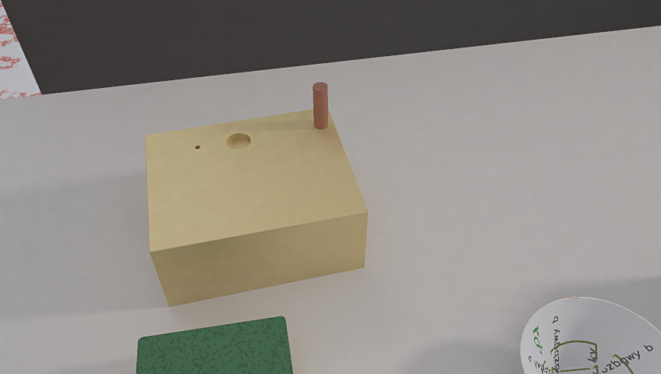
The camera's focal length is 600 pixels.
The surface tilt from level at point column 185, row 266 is 90°.
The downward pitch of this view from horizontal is 46°.
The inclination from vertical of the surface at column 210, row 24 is 0°.
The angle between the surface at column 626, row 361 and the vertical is 38°.
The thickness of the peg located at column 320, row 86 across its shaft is 0.5 inches.
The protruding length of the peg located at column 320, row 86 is 1.6 inches.
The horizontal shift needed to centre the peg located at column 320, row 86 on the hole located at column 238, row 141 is 2.8 inches.
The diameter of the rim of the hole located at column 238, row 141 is 0.8 inches.
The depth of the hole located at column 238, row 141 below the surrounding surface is 0.3 inches.
